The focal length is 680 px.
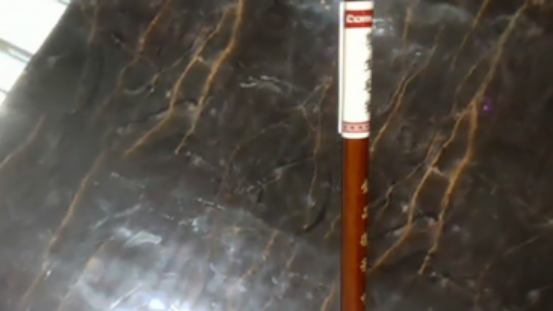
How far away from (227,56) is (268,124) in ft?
0.158

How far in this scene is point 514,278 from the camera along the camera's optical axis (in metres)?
0.363

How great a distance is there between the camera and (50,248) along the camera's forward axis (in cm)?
36.0

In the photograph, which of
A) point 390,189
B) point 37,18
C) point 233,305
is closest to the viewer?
point 233,305

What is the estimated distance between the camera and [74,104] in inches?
15.27

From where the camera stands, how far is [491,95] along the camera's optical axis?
0.396 metres

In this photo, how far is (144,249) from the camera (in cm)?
36.2

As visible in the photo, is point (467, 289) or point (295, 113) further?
point (295, 113)

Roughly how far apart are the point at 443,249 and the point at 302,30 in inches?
5.85

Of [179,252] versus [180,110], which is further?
[180,110]

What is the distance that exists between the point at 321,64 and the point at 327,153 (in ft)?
0.178

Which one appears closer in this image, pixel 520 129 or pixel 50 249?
pixel 50 249

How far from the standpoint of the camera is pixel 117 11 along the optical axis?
1.338 ft

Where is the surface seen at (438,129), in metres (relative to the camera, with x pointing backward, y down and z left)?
(-0.389, -0.014, -0.090)

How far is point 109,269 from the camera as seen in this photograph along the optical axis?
358 mm

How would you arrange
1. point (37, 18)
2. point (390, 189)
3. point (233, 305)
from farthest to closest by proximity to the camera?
point (37, 18)
point (390, 189)
point (233, 305)

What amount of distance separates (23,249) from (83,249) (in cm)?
3.3

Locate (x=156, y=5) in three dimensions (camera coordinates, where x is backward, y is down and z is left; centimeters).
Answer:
(-41.0, -8.9, 7.1)

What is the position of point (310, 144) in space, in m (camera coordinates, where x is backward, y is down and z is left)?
(-0.384, -0.006, -0.019)

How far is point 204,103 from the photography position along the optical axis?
0.391m

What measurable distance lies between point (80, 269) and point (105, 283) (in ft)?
0.050

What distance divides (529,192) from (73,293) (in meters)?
0.251

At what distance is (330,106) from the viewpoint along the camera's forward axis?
1.286ft
